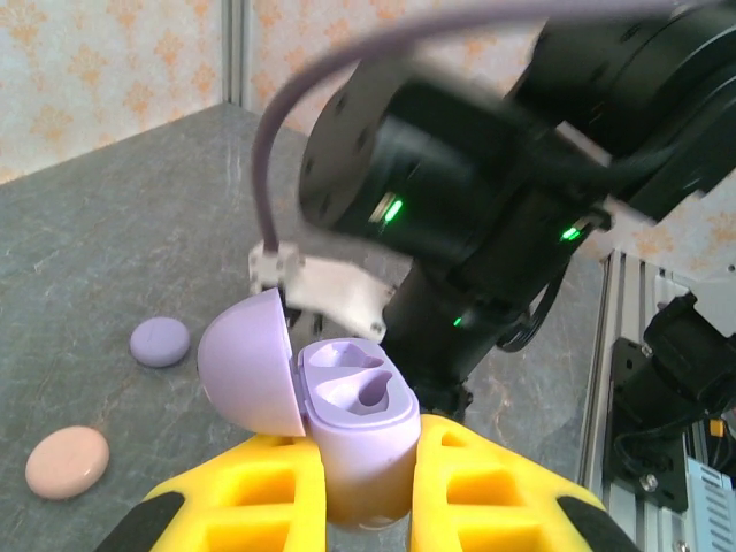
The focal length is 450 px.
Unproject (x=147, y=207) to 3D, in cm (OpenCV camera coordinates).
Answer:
(-26.6, -8.6, 55.9)

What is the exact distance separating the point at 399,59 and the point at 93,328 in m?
0.392

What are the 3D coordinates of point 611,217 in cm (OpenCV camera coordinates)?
(10.3, -2.4, 18.6)

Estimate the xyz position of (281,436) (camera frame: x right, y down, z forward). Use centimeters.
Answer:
(-1.4, 2.7, 7.7)

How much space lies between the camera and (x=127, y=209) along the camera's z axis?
0.549 meters

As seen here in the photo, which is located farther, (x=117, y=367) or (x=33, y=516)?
(x=117, y=367)

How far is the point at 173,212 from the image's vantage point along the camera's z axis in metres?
0.562

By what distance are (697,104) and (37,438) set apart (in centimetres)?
43.5

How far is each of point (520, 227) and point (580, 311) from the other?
45.0cm

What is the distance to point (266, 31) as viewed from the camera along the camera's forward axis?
2.551ft

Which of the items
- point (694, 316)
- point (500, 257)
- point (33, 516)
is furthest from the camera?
point (694, 316)

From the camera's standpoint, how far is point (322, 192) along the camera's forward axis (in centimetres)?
16.5

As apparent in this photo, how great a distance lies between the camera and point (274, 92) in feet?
2.747

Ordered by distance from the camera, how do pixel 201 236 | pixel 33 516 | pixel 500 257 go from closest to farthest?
1. pixel 500 257
2. pixel 33 516
3. pixel 201 236

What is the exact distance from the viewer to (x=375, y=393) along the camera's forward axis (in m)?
0.089

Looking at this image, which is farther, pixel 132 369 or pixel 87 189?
pixel 87 189

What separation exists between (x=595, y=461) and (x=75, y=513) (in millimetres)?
424

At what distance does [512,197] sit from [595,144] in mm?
35

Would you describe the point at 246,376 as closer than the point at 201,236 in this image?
Yes

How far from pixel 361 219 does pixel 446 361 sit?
3.95 inches

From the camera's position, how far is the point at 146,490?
32.3cm

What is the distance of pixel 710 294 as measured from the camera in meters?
0.363

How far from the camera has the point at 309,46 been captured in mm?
756
